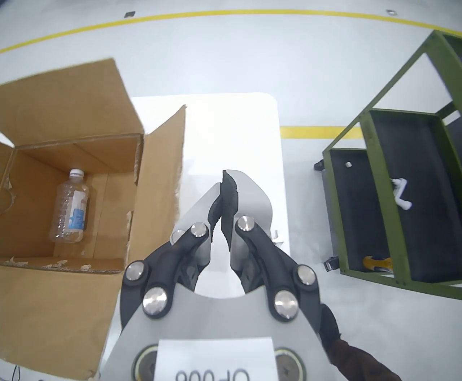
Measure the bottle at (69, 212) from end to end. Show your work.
Physical span ≈ 18.4 cm
Endpoints: (65, 242), (75, 169)
Apparent span = √((75 - 65)² + (242 - 169)²) = 74 px
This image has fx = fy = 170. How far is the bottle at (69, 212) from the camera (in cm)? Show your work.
Depth = focal length · physical span / apparent span = 170 · 18.4 / 74 = 42.3 cm
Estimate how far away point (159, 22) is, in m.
1.644
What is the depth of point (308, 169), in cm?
110.2
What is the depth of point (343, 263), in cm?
79.3
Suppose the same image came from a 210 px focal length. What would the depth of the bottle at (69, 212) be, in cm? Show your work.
Depth = focal length · physical span / apparent span = 210 · 18.4 / 74 = 52.2 cm
